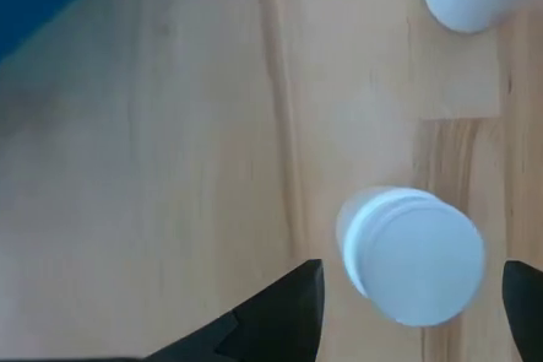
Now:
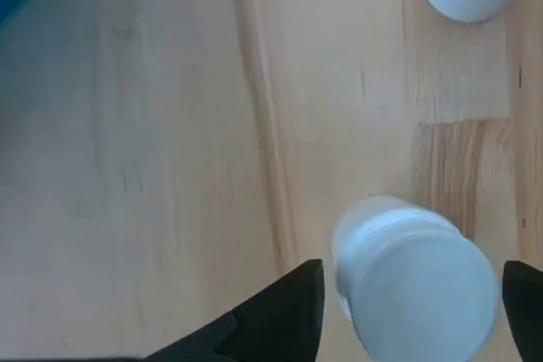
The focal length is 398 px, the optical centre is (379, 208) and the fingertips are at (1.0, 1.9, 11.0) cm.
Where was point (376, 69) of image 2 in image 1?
[384, 70]
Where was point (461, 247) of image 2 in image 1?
[453, 216]
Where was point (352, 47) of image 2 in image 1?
[363, 50]
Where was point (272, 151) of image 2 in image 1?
[289, 142]
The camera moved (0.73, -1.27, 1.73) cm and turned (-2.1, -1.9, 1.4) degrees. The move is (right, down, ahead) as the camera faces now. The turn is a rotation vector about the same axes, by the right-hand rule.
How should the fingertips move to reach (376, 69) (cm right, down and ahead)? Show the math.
In image 1: (384, 70)
Lens distortion: small
Corrected for the turn = (384, 70) rotated by (2.1, 1.9, -1.4) degrees = (394, 53)
Shift in x = 394 - 376 = 18 px
Pixels from centre = 394 - 379 = 15 px
Depth = (focal length × move right - pixels from centre × move ahead) / shift = (398 × 0.73 - 15 × 1.73) / 18 = (290.54 - 25.95) / 18 = 264.59 / 18 = 14.7 cm
Right of the camera = (x - centre x) × depth / focal length = (376 - 379) × 14.7 / 398 = -0.1 cm
Down from the camera = (y - centre y) × depth / focal length = (69 - 208) × 14.7 / 398 = -5.1 cm
Offset = (right, down, depth) - fingertips = (-0.1, -5.1, 14.7) - (1.0, 1.9, 11.0) = (-1.1, -7.0, 3.7) cm
Between the fingers? no
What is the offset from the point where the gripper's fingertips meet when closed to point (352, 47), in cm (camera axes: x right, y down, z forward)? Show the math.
In image 1: (363, 50)
Lens distortion: small
Corrected for the turn = (363, 50) rotated by (2.1, 1.9, -1.4) degrees = (372, 33)
Shift in x = 372 - 352 = 20 px
Pixels from centre = 372 - 379 = -7 px
Depth = (focal length × move right - pixels from centre × move ahead) / shift = (398 × 0.73 - (-7) × 1.73) / 20 = (290.54 - (-12.11)) / 20 = 302.65 / 20 = 15.1 cm
Right of the camera = (x - centre x) × depth / focal length = (352 - 379) × 15.1 / 398 = -1.0 cm
Down from the camera = (y - centre y) × depth / focal length = (47 - 208) × 15.1 / 398 = -6.1 cm
Offset = (right, down, depth) - fingertips = (-1.0, -6.1, 15.1) - (1.0, 1.9, 11.0) = (-2.0, -8.0, 4.1) cm
Between the fingers? no
